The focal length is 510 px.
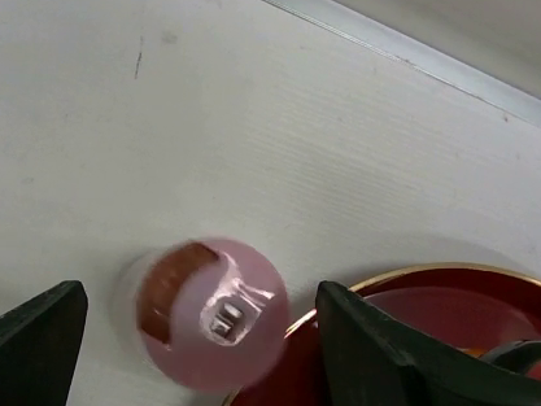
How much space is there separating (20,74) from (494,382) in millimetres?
253

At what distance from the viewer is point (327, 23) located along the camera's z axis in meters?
0.319

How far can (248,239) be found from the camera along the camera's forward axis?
0.877ft

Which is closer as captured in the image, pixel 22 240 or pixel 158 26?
pixel 22 240

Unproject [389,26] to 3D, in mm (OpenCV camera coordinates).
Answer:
(75, -112, 340)

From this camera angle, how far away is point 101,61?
0.864 feet

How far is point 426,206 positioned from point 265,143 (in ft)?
0.336

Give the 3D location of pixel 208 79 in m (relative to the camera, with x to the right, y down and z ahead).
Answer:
(-0.035, -0.067, 0.280)

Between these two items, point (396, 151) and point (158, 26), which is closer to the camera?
point (158, 26)

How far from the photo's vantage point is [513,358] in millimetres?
159

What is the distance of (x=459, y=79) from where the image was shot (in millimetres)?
343

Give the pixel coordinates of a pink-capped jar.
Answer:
[209, 328]

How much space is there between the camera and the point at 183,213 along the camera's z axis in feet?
0.851

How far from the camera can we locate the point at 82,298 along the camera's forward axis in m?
0.146

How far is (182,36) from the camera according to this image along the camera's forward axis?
28.1cm

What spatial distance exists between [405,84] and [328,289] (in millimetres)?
214

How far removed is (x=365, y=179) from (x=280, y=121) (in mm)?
59

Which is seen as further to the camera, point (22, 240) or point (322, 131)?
point (322, 131)
